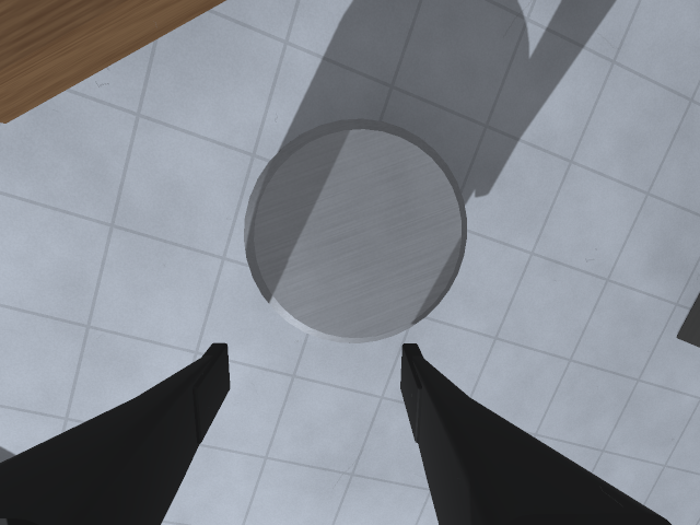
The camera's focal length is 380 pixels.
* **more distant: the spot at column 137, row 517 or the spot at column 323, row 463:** the spot at column 323, row 463
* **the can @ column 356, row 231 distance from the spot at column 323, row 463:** 5 inches
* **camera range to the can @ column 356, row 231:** 5 inches
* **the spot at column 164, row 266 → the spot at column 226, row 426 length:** 3 inches
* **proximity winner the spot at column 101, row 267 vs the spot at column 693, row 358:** the spot at column 101, row 267
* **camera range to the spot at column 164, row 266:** 6 inches
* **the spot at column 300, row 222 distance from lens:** 5 inches
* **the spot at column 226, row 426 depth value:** 7 inches
